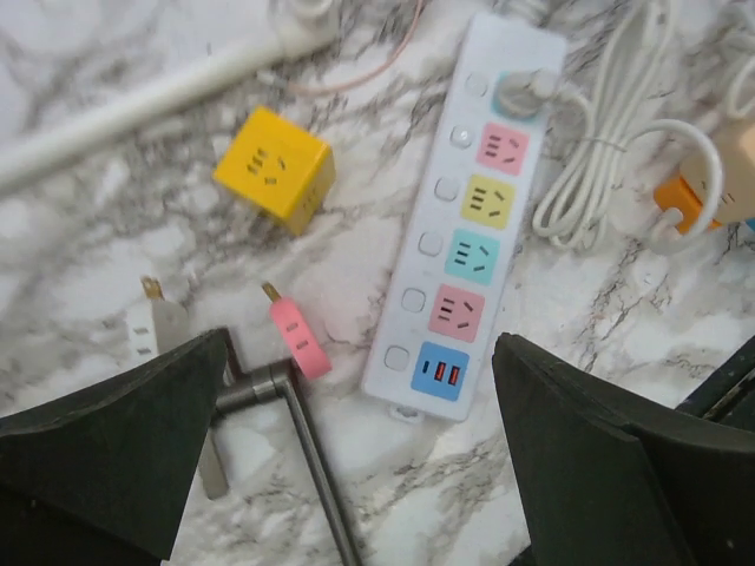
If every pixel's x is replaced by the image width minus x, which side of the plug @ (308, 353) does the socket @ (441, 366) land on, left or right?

Left

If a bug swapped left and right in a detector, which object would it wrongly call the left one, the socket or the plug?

The socket

